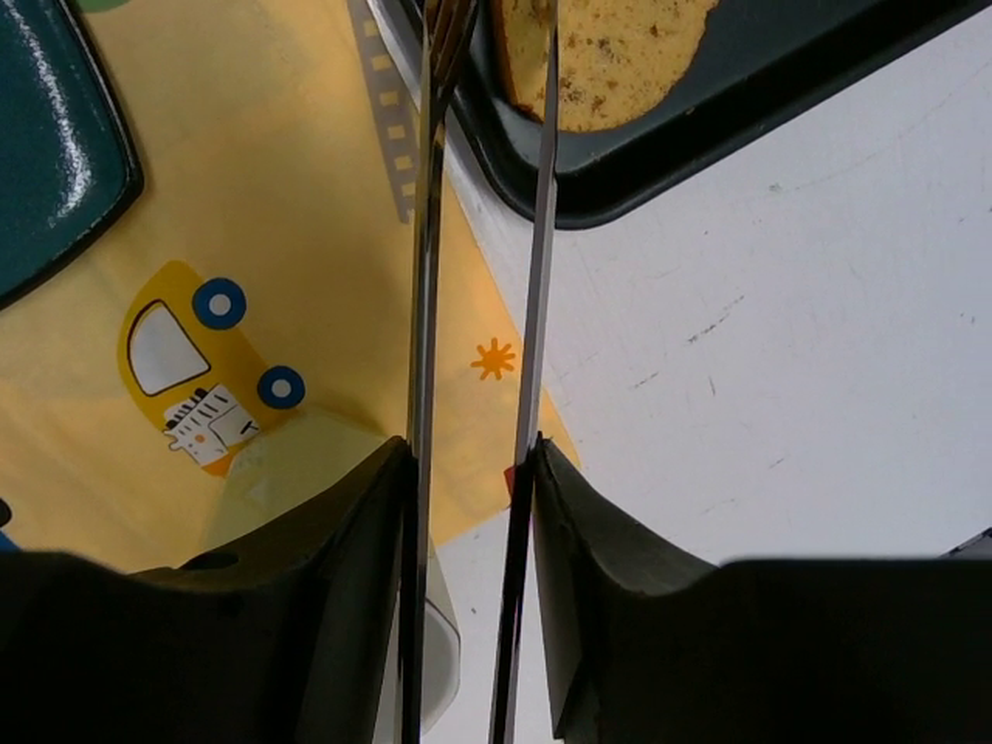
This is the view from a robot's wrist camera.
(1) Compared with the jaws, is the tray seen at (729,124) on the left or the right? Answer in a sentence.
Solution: Relative to my fingers, the tray seen at (729,124) is on my right.
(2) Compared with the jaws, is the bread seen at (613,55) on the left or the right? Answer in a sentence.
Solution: Relative to my fingers, the bread seen at (613,55) is on my right.
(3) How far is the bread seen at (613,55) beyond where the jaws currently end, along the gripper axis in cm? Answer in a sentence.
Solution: Only counting the approach direction, the bread seen at (613,55) is forward of the fingertip plane by 12.5 cm.
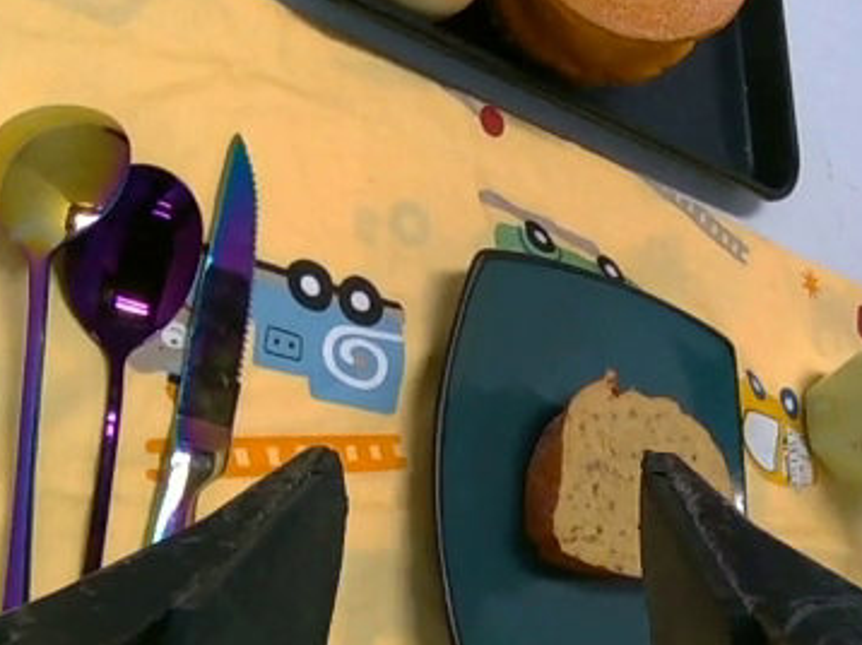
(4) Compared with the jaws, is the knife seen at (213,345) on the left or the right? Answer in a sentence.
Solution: Relative to my fingers, the knife seen at (213,345) is on my left.
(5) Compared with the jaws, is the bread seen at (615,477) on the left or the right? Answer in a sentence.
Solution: Relative to my fingers, the bread seen at (615,477) is on my right.
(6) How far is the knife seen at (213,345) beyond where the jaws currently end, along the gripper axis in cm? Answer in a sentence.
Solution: Only counting the approach direction, the knife seen at (213,345) is forward of the fingertip plane by 11.5 cm.
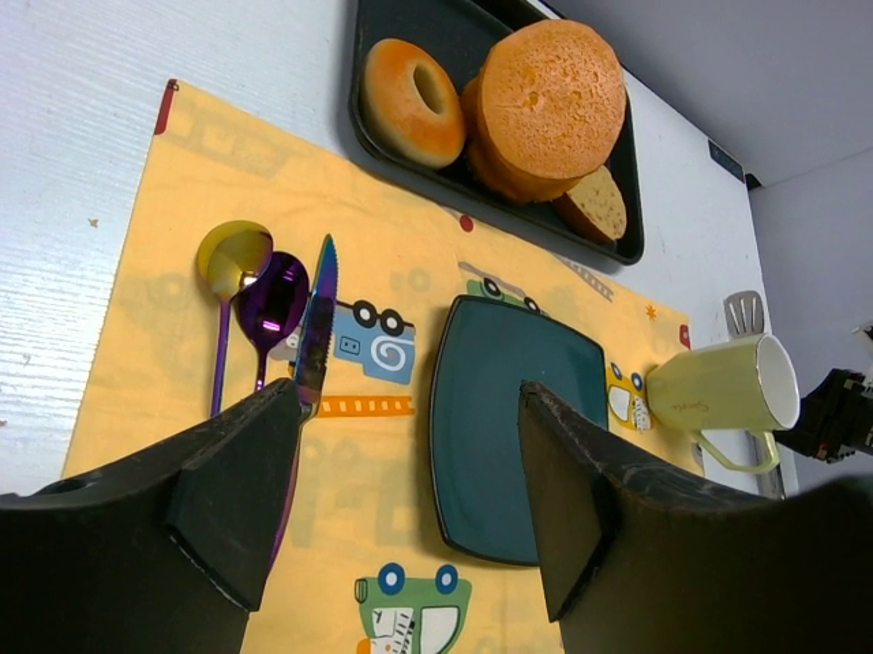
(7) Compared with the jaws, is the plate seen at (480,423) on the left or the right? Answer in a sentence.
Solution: Relative to my fingers, the plate seen at (480,423) is on my right.
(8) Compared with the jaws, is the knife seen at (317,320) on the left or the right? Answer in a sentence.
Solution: Relative to my fingers, the knife seen at (317,320) is on my left.
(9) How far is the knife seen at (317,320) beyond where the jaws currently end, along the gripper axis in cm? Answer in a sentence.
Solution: Only counting the approach direction, the knife seen at (317,320) is forward of the fingertip plane by 13.2 cm.
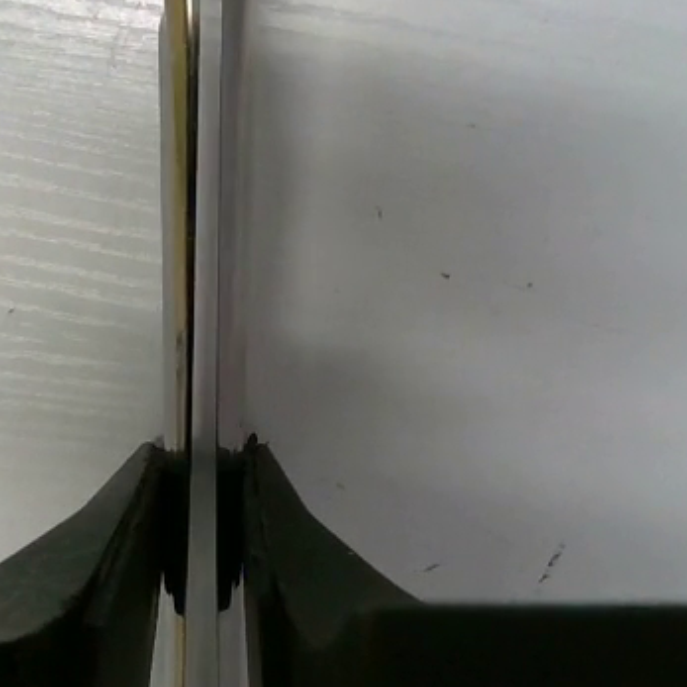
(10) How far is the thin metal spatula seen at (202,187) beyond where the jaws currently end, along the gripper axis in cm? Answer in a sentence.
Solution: Only counting the approach direction, the thin metal spatula seen at (202,187) is forward of the fingertip plane by 2.4 cm.
